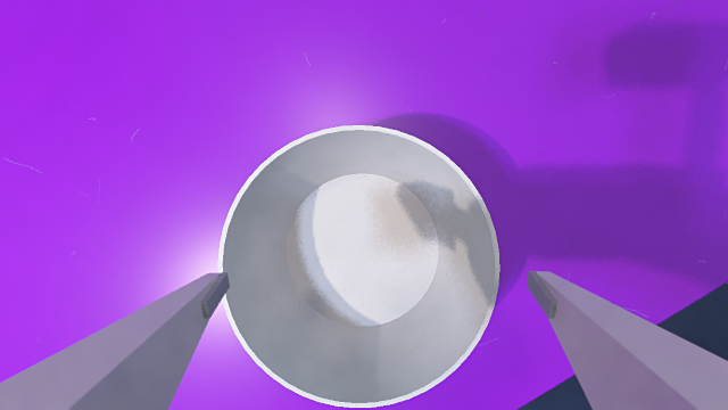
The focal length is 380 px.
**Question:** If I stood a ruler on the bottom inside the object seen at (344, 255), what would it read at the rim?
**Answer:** 3 inches

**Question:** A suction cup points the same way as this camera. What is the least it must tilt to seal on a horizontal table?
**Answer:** 1 deg

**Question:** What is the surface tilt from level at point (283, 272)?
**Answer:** 73 deg

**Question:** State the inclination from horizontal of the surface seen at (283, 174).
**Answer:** 80 deg

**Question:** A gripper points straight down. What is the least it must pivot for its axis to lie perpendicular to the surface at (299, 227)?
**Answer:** 0 deg

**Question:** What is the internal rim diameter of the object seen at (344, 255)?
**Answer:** 6 inches

